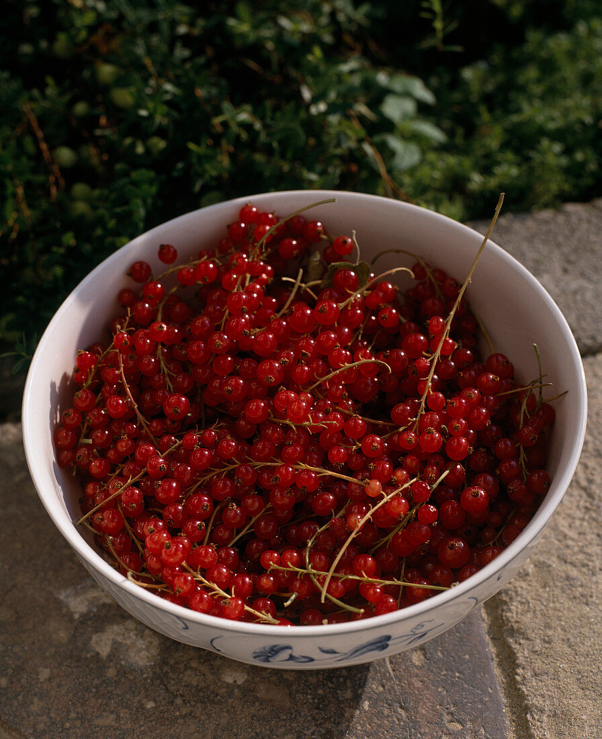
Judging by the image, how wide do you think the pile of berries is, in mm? ~169 mm
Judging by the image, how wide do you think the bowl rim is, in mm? ~179 mm
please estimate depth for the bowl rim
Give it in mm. ~300 mm
